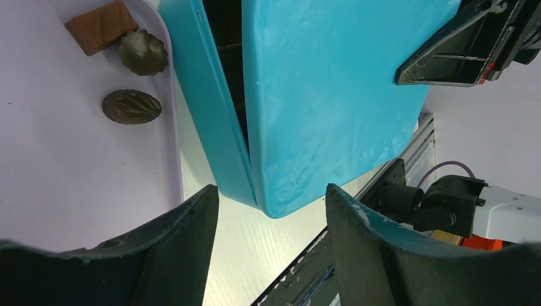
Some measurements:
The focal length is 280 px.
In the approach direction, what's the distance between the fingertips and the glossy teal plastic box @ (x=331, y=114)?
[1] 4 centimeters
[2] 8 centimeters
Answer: [2]
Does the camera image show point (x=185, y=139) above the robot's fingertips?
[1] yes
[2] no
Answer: [1]
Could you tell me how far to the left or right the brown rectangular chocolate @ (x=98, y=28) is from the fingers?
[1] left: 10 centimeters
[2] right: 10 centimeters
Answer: [1]
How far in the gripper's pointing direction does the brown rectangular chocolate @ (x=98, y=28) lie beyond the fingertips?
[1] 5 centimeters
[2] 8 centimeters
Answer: [2]
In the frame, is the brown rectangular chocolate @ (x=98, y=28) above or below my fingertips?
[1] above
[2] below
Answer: [1]
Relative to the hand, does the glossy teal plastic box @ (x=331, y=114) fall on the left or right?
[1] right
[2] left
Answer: [1]
